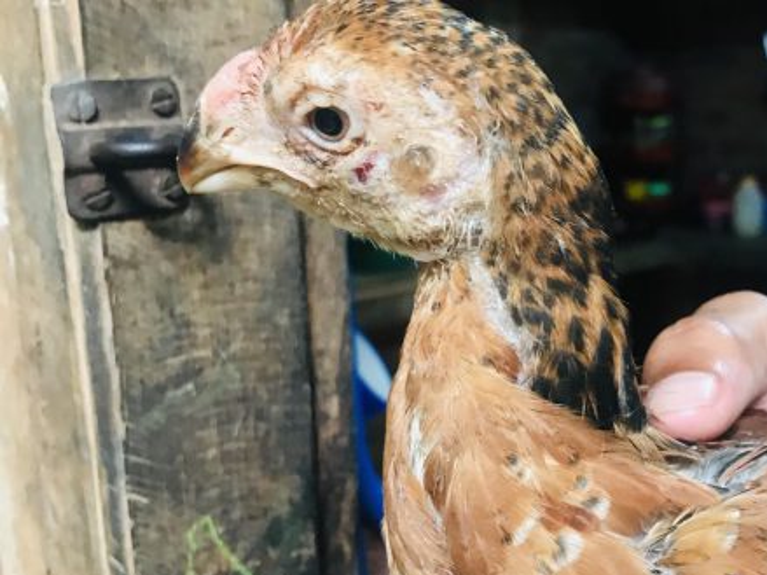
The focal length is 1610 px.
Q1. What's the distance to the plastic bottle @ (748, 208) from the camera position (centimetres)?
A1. It's roughly 433.7 centimetres from the lens.

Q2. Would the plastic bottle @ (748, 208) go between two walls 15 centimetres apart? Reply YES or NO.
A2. YES

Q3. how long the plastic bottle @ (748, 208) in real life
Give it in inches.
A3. around 6.3 inches

